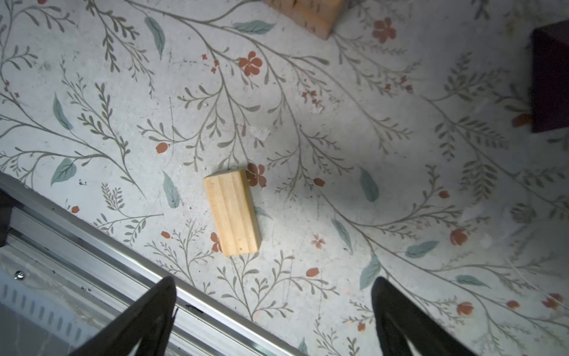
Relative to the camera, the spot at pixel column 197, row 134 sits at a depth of 15.4 cm.
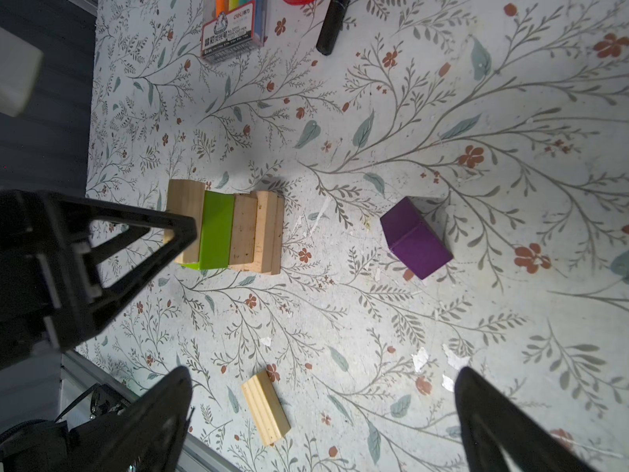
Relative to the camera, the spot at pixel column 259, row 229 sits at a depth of 26.0 cm.
